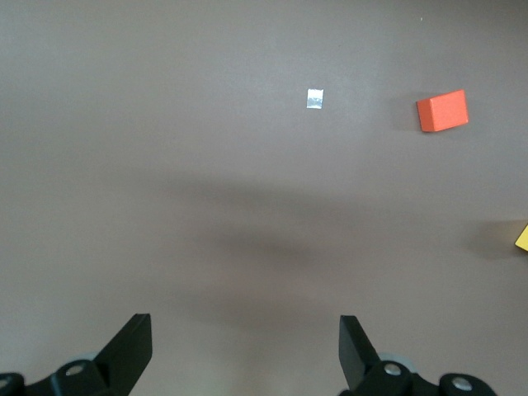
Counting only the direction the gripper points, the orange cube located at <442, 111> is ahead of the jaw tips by 316 millimetres.
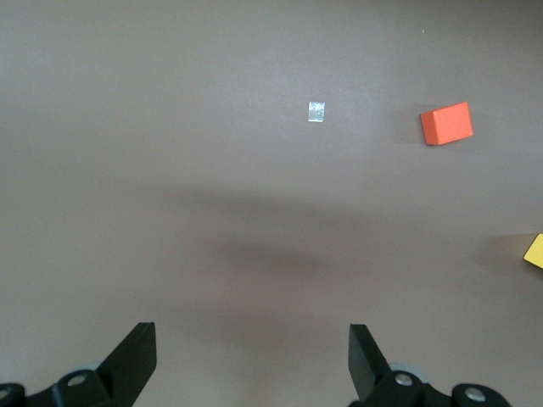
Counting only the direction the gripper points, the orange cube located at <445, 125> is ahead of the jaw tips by 319 millimetres.
